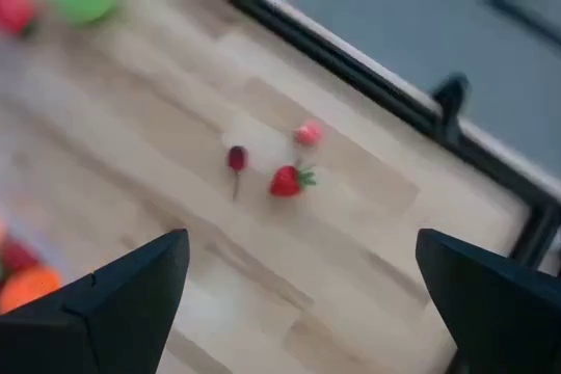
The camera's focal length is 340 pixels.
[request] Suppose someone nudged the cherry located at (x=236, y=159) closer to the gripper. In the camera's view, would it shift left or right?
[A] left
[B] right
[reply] B
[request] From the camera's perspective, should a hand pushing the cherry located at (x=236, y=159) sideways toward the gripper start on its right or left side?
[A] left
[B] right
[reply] A
